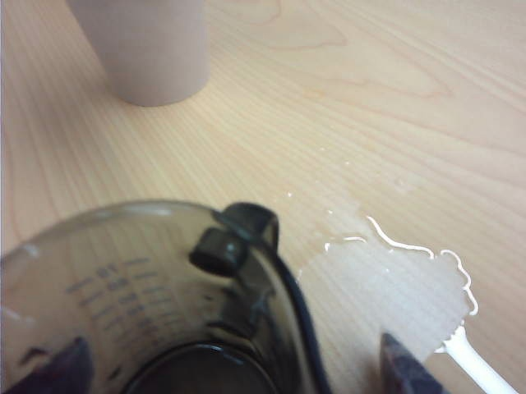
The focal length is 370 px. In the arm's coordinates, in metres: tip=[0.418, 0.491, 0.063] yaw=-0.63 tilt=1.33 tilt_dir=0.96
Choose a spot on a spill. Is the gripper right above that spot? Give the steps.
Spill: at (394, 280)
Going straight down, the gripper lands at: (239, 365)
Error right in the picture ~ 0.049 m
Error up in the picture ~ 0.027 m
Picture right, in the arm's axes = (cos(yaw), sin(yaw)) = (cos(-0.63), sin(-0.63)) = (0.808, -0.589)
Picture up, in the arm's axes = (-sin(yaw), cos(yaw)) = (0.589, 0.808)
Move = error right * picture right + error up * picture up = 0.049 * (0.808, -0.589) + 0.027 * (0.589, 0.808) = (0.055, -0.007) m
Target = tip + move = (0.418, 0.491) + (0.055, -0.007) = (0.473, 0.484) m
Distance to move = sqrt(0.055**2 + (-0.007)**2) = 0.055 m
Lined up (within 0.02 m)? 0.055 >= 0.02, so no
